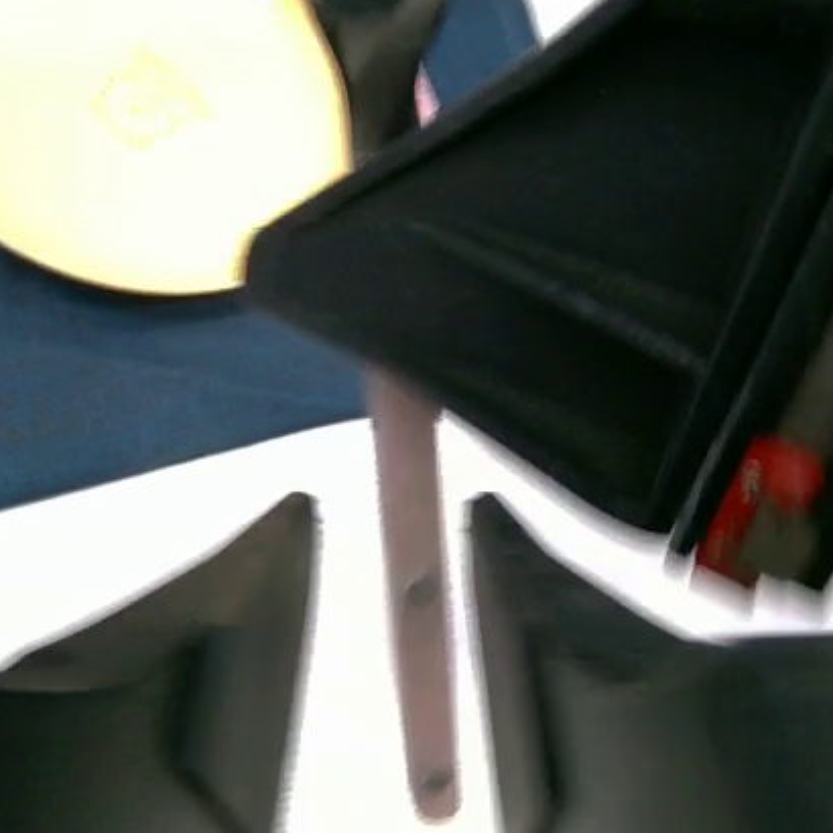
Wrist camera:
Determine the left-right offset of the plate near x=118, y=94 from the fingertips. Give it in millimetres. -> left: 122 millimetres
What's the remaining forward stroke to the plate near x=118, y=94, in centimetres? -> 23.9 centimetres
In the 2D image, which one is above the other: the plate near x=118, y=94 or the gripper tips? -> the plate near x=118, y=94
